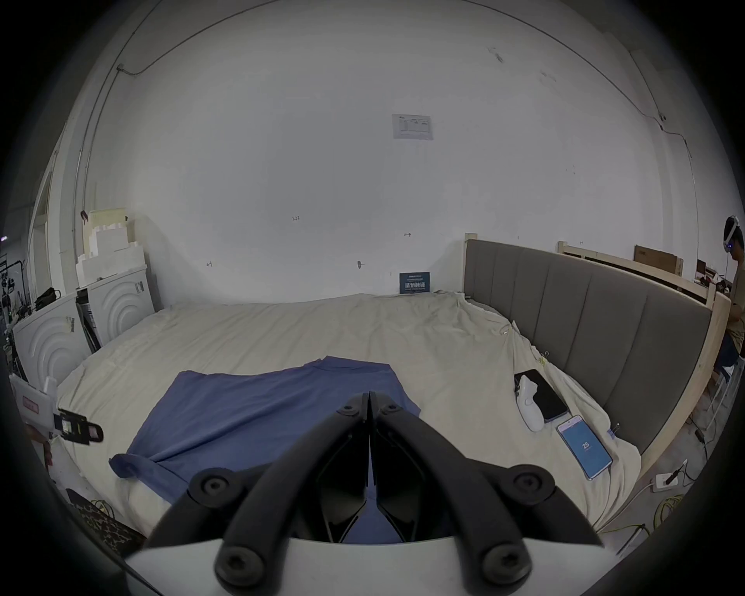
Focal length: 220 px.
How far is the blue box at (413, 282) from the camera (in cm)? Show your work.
True size ≈ 18.0 cm
Edges: (399, 283), (429, 281)
Size in pixels = √((429 − 399)² + (283 − 281)²) = 30 px
Depth = focal length × true size ÷ size in pixels = 220 × 18.0 ÷ 30 = 132.0 cm
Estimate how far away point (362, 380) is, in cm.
51.8
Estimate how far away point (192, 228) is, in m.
1.094
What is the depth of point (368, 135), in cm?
100.1
